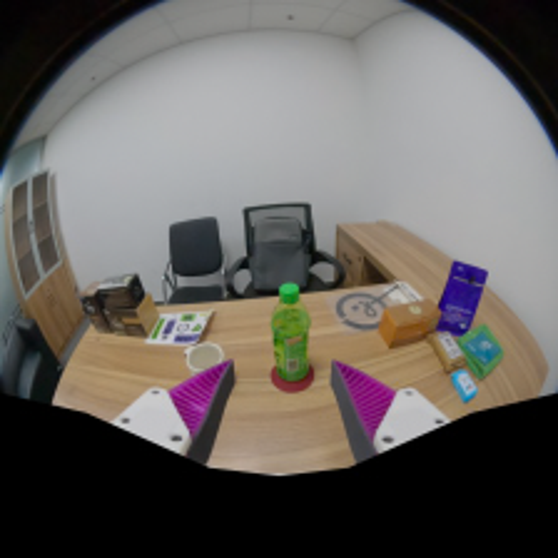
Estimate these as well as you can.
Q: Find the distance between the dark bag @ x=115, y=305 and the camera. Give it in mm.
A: Depth: 455 mm.
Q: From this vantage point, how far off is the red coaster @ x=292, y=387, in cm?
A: That's 37.6 cm.
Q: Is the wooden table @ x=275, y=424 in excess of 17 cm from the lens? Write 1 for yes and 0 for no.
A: 1
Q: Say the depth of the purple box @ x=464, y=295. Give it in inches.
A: It's roughly 15.6 in from the lens.
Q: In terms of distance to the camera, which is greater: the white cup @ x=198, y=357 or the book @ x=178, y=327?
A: The book is more distant.
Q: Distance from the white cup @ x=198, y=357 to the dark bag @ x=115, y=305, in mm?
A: roughly 301 mm
